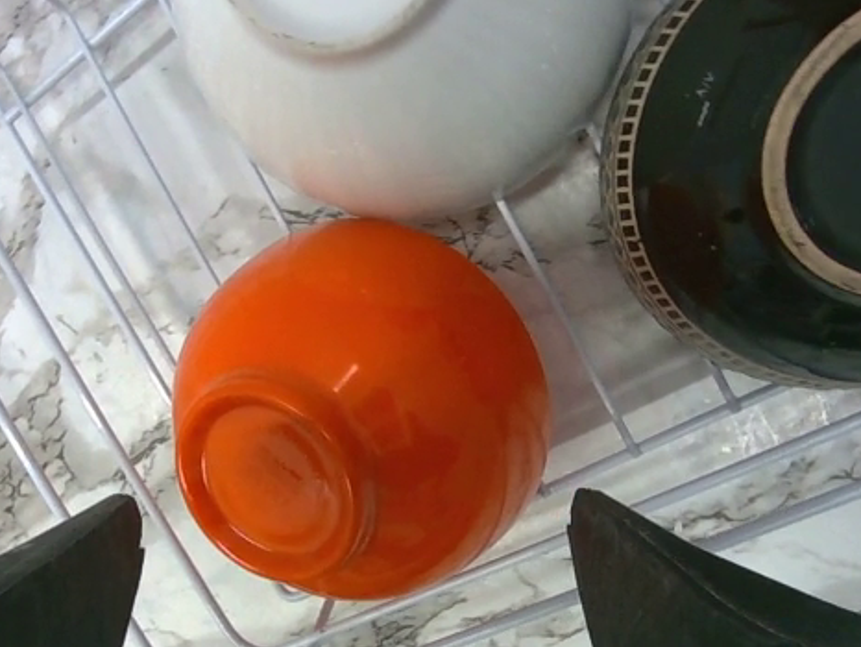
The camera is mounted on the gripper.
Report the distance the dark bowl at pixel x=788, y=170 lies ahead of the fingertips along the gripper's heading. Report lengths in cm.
The dark bowl at pixel x=788, y=170: 3.7 centimetres.
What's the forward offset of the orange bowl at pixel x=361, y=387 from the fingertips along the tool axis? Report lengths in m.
Something like 0.029 metres.
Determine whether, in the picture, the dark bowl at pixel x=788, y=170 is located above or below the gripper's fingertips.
In the picture, the dark bowl at pixel x=788, y=170 is above the gripper's fingertips.
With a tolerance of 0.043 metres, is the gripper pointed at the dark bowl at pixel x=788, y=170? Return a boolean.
False
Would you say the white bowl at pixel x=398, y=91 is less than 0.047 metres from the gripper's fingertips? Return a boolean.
False
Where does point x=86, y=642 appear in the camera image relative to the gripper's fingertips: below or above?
Point x=86, y=642 appears below the gripper's fingertips in the camera image.
